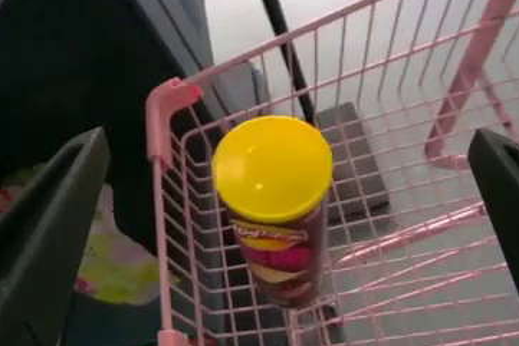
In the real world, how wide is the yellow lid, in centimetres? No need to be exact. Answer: 7 cm
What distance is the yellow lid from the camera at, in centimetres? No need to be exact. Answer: 29 cm
